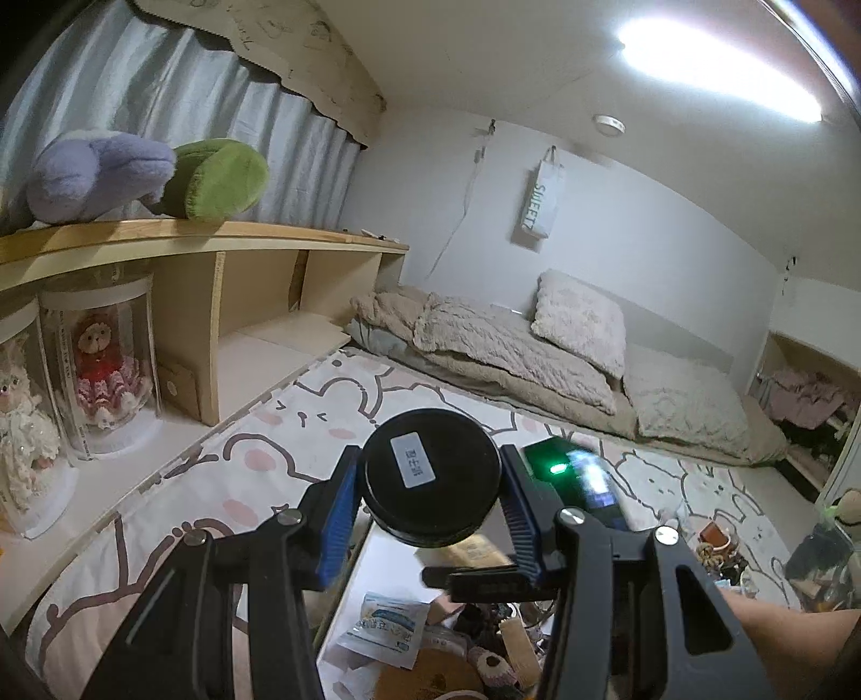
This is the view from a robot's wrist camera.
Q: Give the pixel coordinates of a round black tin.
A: (432, 476)
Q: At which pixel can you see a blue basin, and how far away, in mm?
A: I can't spot any blue basin.
